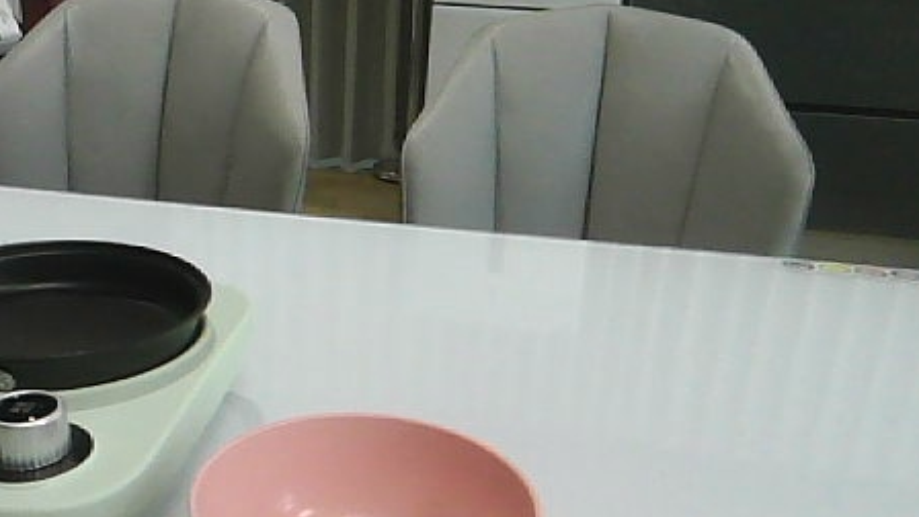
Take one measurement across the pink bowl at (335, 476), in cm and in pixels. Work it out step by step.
Actual span ≈ 13.1 cm
Opposite edges: (191, 498), (538, 502)
Apparent span = sqrt((538 - 191)^2 + (502 - 498)^2) = 347 px
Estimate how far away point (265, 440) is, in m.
0.423
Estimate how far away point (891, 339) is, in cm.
68.7
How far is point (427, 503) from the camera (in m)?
0.427
